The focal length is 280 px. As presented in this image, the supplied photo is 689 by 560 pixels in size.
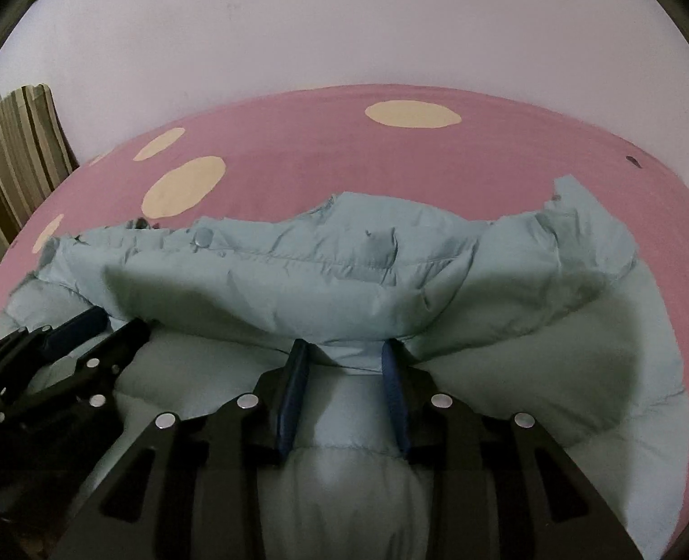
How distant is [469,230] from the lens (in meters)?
0.133

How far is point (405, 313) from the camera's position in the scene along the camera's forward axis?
10.9 centimetres

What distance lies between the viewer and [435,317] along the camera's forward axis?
113 mm

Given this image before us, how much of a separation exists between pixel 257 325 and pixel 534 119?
436mm

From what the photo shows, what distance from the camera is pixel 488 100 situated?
332 mm

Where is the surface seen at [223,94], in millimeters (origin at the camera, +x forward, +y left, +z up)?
(448, 244, 375)

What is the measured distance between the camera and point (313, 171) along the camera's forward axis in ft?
0.718

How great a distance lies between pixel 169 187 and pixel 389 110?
0.874 ft

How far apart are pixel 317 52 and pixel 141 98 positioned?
0.447 meters

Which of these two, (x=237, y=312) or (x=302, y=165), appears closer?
(x=237, y=312)

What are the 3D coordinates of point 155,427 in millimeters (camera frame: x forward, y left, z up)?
(61, 55, -42)

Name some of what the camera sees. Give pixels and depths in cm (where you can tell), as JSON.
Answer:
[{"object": "big puffy light-blue jacket", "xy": [328, 278]}, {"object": "pink bed sheet", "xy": [301, 138], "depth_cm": 26.7}]

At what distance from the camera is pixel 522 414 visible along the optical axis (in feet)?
0.216

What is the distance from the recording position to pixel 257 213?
19.3 cm

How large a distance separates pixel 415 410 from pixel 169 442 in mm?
70

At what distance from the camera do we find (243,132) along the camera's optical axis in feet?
1.013

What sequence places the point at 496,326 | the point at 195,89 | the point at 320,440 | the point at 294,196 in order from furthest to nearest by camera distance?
the point at 195,89 > the point at 294,196 > the point at 496,326 > the point at 320,440

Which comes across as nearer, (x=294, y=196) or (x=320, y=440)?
(x=320, y=440)
